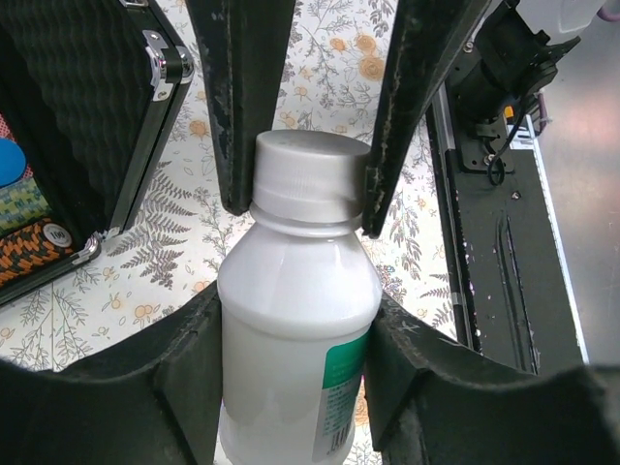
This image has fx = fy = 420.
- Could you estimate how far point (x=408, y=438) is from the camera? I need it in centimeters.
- ~7.7 cm
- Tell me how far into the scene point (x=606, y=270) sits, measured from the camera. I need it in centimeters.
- ~50.5 cm
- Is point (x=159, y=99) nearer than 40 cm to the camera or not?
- yes
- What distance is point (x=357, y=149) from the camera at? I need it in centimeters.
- ~9.5 cm
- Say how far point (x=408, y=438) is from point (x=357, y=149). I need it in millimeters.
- ~60 mm
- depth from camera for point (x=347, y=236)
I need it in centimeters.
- ~10.1 cm
